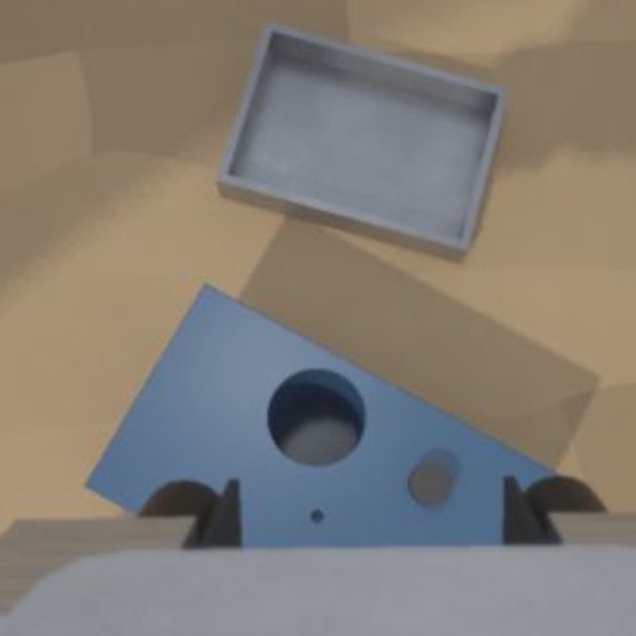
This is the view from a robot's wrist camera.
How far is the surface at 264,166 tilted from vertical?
90°

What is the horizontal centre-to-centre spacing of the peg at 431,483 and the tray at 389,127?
5 in

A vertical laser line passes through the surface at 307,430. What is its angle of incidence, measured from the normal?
0°

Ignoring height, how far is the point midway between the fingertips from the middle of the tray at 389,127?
6 in

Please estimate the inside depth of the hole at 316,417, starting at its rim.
2 in

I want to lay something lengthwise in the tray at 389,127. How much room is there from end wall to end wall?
4 in

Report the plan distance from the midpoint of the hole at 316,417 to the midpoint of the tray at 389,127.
5 in

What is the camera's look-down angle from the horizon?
77°

